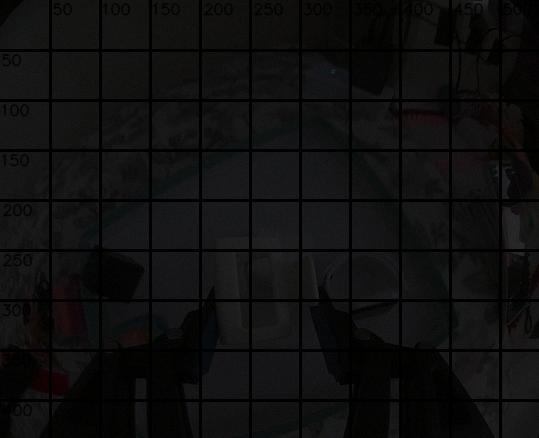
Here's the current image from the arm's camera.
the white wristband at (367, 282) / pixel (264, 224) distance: 10.1 cm
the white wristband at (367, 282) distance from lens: 16.3 cm
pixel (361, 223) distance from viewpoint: 18.5 cm
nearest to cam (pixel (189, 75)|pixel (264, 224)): pixel (264, 224)
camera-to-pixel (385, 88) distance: 22.7 cm
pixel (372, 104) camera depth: 23.2 cm
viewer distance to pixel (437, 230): 17.4 cm
